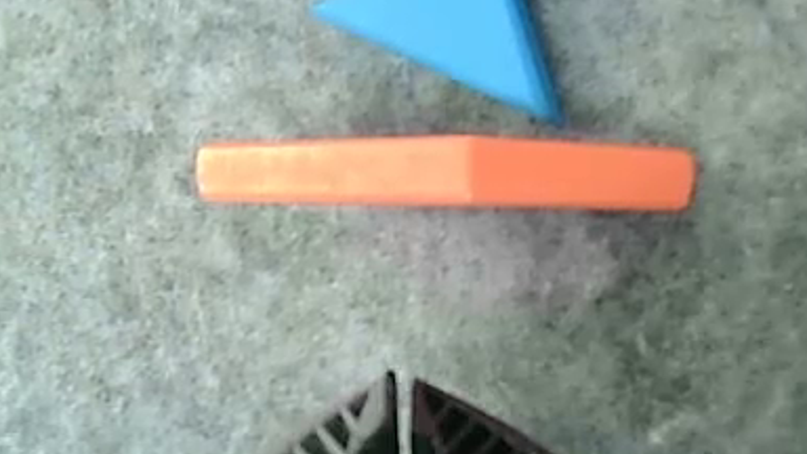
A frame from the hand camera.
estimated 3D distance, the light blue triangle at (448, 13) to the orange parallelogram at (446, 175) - 43mm.
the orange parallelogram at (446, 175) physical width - 10mm.
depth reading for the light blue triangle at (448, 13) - 166mm.
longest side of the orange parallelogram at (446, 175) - 84mm.
